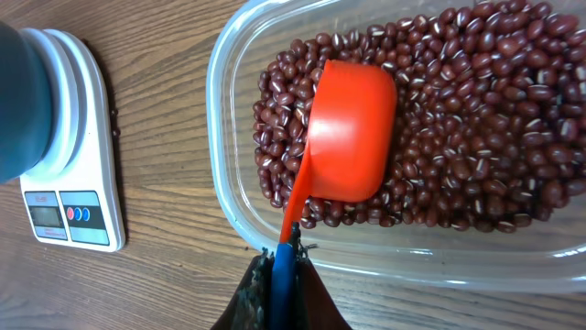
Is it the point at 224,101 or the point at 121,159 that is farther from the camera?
the point at 121,159

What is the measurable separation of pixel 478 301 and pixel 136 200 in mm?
279

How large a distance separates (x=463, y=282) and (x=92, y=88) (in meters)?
0.321

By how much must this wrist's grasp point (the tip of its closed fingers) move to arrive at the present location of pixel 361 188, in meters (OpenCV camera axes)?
(0.030, -0.025, 0.029)

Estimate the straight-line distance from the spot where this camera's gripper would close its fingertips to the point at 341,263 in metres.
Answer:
0.107

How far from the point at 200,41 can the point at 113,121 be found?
5.05 inches

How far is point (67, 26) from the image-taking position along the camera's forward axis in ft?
1.028

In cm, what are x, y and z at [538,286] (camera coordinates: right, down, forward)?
(12.1, 6.0, 14.3)

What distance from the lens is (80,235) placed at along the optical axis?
11.85 inches

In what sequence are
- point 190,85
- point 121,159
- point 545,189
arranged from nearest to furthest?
point 545,189, point 190,85, point 121,159

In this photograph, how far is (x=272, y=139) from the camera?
147 millimetres

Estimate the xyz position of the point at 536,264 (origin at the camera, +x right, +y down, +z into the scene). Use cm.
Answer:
(12.0, 4.9, 14.4)

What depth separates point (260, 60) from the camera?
5.66 inches

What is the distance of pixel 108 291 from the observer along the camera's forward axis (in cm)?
31.4

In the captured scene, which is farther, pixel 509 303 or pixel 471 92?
pixel 509 303

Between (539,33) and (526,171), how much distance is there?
5.2 centimetres

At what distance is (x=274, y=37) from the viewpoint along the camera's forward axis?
0.139 m

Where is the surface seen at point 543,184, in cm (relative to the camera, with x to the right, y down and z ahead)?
(9.4, 0.8, 11.0)

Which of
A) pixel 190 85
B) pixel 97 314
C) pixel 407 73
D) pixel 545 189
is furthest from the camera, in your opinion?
pixel 97 314

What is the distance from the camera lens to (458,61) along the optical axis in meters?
0.124

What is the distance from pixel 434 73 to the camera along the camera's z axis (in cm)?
12.9

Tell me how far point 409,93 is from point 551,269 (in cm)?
10.9

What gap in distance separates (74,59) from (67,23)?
8.3cm

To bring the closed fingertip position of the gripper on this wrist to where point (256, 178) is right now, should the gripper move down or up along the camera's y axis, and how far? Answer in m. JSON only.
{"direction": "up", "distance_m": 0.027}

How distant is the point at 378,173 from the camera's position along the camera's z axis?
0.407 ft

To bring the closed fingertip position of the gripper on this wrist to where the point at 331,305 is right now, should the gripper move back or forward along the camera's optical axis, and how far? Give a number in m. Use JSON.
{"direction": "back", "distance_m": 0.031}

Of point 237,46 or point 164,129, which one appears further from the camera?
point 164,129
